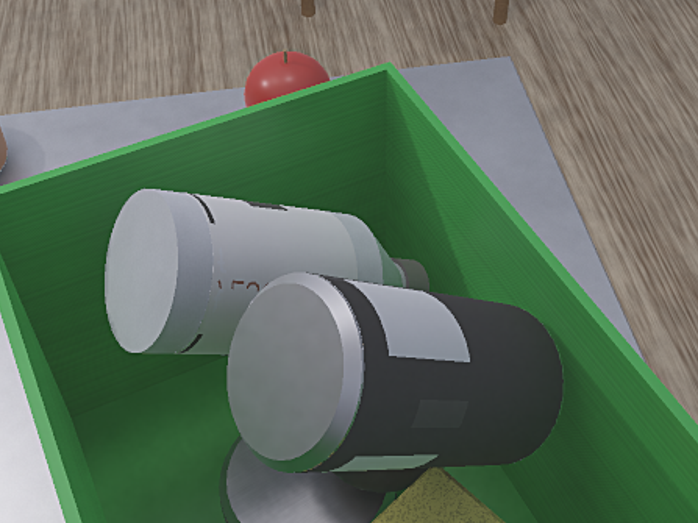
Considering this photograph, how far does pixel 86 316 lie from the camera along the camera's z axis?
0.49 metres

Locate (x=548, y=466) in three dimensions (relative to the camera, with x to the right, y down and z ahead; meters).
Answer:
(0.091, 0.093, 0.450)

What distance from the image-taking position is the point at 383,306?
1.069 ft

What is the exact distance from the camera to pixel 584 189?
160.1 centimetres

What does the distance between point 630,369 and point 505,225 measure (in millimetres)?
83

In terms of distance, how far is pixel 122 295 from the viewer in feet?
1.34

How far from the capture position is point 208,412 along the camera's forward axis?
1.757 feet

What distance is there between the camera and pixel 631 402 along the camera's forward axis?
35.8 cm

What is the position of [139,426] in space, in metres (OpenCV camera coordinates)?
(-0.112, 0.089, 0.531)

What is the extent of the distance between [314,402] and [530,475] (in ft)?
0.66

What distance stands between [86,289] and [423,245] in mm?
167

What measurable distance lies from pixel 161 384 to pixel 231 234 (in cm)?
18.5

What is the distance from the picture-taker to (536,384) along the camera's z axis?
1.216 feet

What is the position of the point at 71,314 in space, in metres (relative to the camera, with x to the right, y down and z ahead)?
(-0.135, 0.026, 0.480)

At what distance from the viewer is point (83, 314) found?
0.48 meters

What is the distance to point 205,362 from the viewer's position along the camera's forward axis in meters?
0.56
